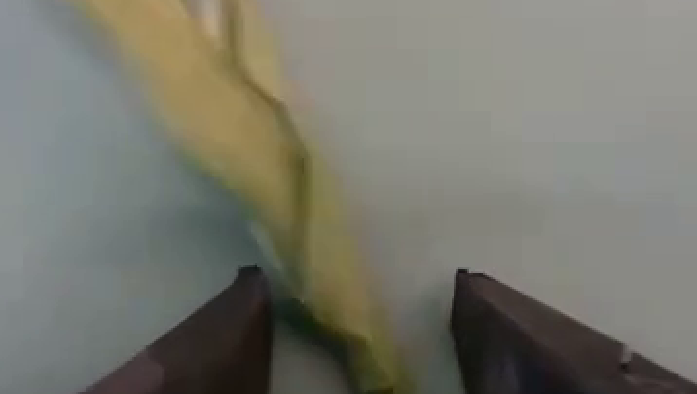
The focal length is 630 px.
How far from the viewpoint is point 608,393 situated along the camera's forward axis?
66 millimetres

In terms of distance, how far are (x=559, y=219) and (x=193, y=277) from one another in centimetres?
6.8

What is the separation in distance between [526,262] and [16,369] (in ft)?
0.290

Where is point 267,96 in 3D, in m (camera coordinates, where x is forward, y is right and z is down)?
(0.111, -0.015, -0.018)

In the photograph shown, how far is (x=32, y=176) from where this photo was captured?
0.360 feet

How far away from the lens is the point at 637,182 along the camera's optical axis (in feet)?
0.416

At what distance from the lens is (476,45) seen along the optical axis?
0.444ft

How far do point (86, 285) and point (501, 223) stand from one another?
0.245ft

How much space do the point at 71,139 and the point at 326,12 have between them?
58mm

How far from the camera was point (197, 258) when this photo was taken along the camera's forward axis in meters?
0.108

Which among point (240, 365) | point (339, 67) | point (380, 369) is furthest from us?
point (339, 67)

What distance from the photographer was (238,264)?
0.357 ft

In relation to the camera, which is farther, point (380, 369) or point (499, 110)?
point (499, 110)

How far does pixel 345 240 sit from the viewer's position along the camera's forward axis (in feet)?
0.352

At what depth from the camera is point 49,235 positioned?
0.347 ft

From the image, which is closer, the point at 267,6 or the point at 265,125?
the point at 265,125

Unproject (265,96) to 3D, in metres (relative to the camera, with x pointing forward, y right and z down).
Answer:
(0.111, -0.015, -0.018)

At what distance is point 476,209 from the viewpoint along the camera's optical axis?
120 mm

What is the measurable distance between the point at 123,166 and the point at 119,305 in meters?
0.026

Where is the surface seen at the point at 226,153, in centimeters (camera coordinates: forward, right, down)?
(10.3, -2.0, -0.7)

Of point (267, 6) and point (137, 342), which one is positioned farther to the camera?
point (267, 6)

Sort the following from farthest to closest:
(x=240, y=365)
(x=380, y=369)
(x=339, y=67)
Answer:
(x=339, y=67), (x=380, y=369), (x=240, y=365)
